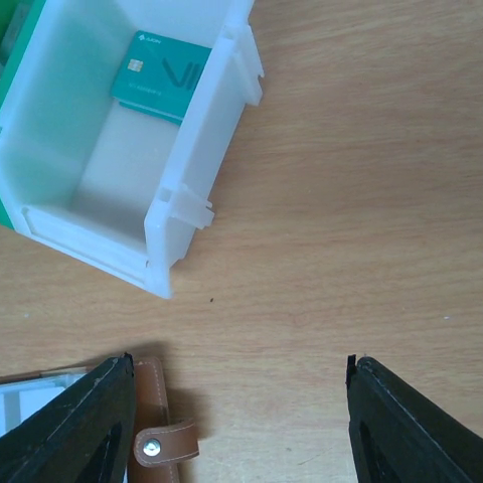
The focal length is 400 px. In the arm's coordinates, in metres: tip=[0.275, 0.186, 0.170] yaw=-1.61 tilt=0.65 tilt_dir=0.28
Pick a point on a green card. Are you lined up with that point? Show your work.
Green card: at (161, 69)
Going straight down, the gripper lands at: (299, 332)
Gap right in the image ~ -0.092 m
Gap up in the image ~ 0.180 m
Image right, in the arm's axes = (cos(yaw), sin(yaw)) = (cos(-1.61), sin(-1.61)) = (-0.039, -0.999)
Image up, in the arm's axes = (-sin(yaw), cos(yaw)) = (0.999, -0.039)
Move = gap right * image right + gap up * image up = -0.092 * (-0.039, -0.999) + 0.180 * (0.999, -0.039) = (0.183, 0.085) m
New position = tip + move = (0.275, 0.186) + (0.183, 0.085) = (0.458, 0.271) m
Distance to move = sqrt(0.183**2 + 0.085**2) = 0.202 m
Lined up (within 0.02 m)? 0.202 >= 0.02, so no
